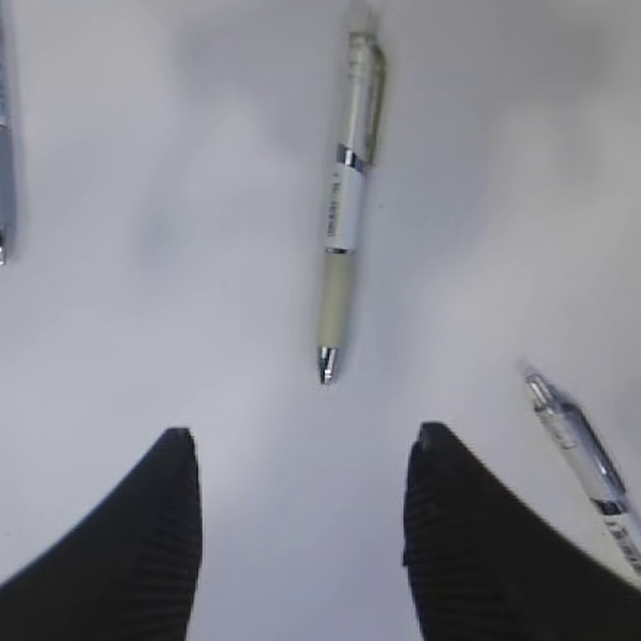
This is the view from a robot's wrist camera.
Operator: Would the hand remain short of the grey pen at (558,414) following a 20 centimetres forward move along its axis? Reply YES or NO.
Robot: NO
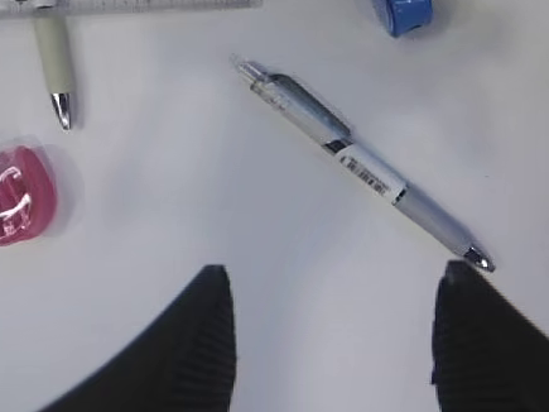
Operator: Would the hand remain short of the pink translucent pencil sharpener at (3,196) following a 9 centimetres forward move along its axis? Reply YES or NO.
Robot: YES
